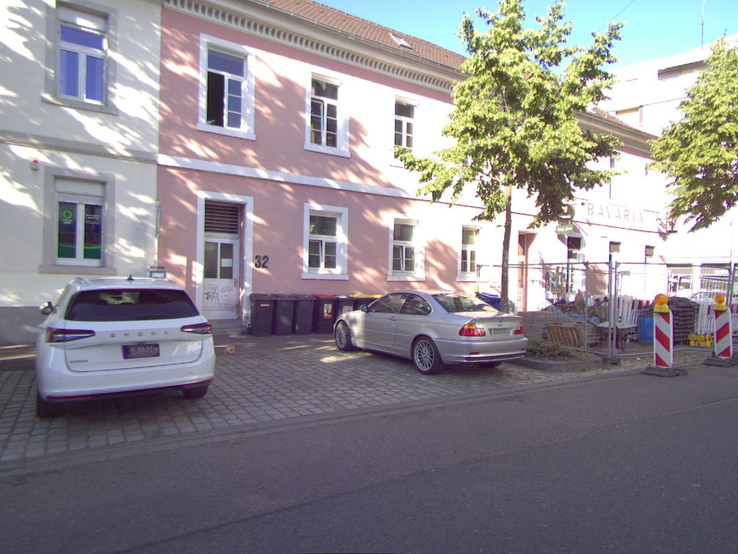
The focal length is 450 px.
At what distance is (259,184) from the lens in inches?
483

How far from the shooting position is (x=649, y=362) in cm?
889

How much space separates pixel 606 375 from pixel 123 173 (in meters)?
11.0

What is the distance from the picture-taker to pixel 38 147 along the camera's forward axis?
9.58 m

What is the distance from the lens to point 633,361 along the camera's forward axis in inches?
369

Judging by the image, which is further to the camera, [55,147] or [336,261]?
[336,261]

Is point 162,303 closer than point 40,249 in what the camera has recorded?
Yes

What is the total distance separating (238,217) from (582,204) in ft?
49.6

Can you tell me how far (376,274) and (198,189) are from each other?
583cm

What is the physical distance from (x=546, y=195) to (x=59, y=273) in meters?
11.4

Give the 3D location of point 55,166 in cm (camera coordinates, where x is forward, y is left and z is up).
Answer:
(978, 693, 233)

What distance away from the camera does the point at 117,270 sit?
34.2ft

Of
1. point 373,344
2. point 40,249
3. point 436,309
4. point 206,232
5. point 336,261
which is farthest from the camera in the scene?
point 336,261

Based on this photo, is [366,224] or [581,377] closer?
[581,377]

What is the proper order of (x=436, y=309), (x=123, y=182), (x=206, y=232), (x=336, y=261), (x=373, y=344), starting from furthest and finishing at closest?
(x=336, y=261), (x=206, y=232), (x=123, y=182), (x=373, y=344), (x=436, y=309)

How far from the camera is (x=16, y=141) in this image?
9.40m

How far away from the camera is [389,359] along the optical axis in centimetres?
871

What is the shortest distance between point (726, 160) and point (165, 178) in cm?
1919

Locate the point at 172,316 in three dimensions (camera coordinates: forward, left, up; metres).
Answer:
(4.72, 2.08, -0.40)

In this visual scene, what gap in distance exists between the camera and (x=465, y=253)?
16.7 m

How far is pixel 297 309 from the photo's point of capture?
12186 millimetres

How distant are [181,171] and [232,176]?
1270 millimetres

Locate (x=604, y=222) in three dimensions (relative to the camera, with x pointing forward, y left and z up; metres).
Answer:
(21.08, -10.67, 2.37)
